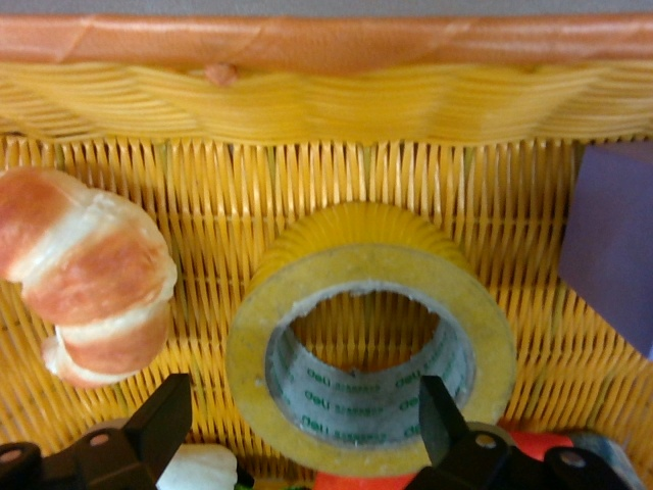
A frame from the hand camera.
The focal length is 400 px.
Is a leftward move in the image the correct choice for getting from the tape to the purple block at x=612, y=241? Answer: No
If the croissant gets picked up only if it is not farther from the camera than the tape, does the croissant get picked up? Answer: Yes
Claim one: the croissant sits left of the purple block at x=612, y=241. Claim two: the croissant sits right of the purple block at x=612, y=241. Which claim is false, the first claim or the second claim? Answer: The second claim
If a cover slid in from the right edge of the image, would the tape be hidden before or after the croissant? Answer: Before
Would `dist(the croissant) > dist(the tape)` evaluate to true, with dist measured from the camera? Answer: No
